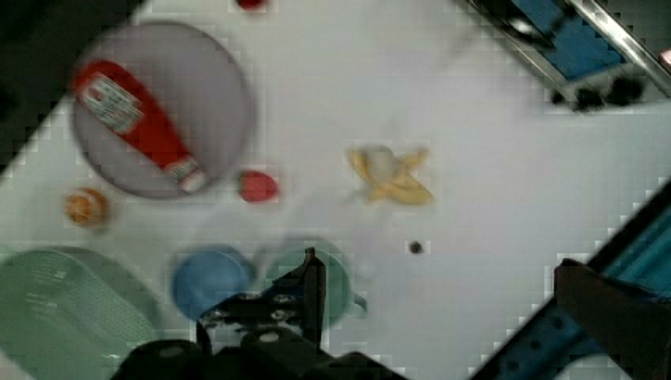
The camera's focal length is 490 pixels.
Q: Find the distance between pixel (x=149, y=266) and the camera. A rough figure will do.
A: 56 cm
Q: How far is pixel (x=127, y=293) away from pixel (x=90, y=98)? A rough figure will do.
A: 22 cm
Q: Is pixel (x=187, y=360) set back farther from the camera than pixel (x=127, y=293)? Write 1 for yes and 0 for no.
A: 0
Q: Kindly provide the distance between pixel (x=285, y=200) and pixel (x=249, y=43). A rough figure will do.
A: 19 cm
